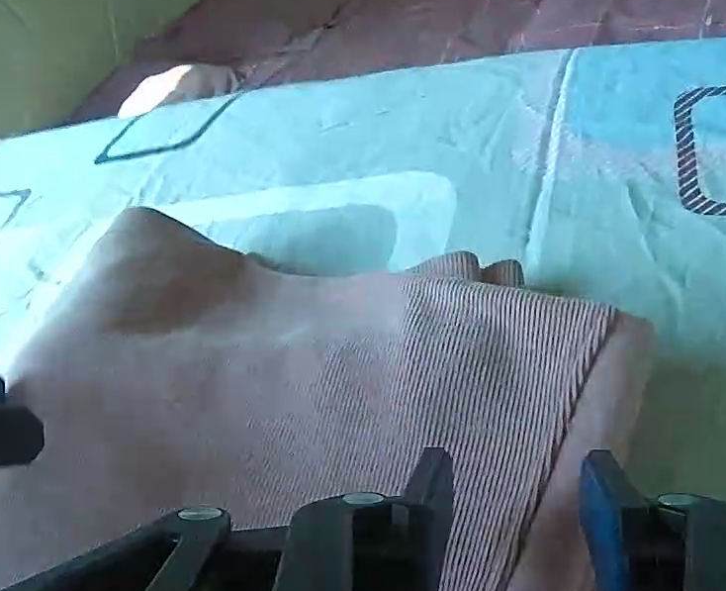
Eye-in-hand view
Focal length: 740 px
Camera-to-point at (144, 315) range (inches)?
11.1

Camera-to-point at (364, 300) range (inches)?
10.3

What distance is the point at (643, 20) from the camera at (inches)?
37.0

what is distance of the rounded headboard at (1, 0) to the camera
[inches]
48.2

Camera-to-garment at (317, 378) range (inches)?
9.5

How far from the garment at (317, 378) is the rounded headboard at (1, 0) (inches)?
52.7

